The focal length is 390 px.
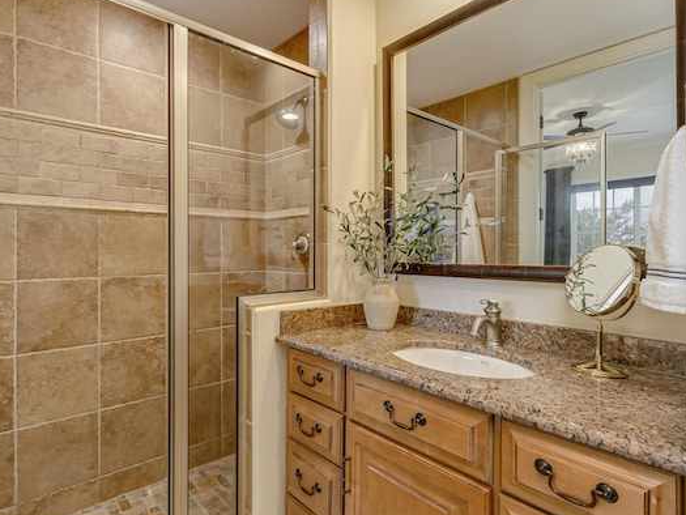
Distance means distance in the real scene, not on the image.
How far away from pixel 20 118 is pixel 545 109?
200 centimetres

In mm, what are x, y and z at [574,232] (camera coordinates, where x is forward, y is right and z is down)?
(1237, 694, -76)

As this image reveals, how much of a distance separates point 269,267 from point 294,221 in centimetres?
22

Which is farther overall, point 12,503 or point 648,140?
point 12,503

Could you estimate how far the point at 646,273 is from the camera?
3.46 feet

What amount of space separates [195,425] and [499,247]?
1268 millimetres

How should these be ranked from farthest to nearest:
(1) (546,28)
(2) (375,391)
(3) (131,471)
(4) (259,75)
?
(3) (131,471) → (4) (259,75) → (1) (546,28) → (2) (375,391)

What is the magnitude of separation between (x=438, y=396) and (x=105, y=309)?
5.17 ft

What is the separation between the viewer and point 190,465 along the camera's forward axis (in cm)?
136

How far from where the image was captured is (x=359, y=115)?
68.3 inches

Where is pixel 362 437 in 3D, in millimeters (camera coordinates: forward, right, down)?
(1146, 54, 529)

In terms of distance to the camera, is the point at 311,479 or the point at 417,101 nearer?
the point at 311,479

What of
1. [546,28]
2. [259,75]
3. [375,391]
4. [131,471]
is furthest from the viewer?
[131,471]

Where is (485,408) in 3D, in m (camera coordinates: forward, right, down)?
(0.86, 0.30, 0.32)

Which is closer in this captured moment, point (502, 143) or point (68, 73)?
point (502, 143)

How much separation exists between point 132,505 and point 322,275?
56.4 inches

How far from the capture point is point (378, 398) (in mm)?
1103

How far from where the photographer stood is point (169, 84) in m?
1.27

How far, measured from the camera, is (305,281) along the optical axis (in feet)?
5.34

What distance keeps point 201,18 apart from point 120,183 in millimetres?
1011

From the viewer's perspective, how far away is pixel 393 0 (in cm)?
173

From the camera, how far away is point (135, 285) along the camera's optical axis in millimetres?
1845

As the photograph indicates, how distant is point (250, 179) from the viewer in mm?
1542
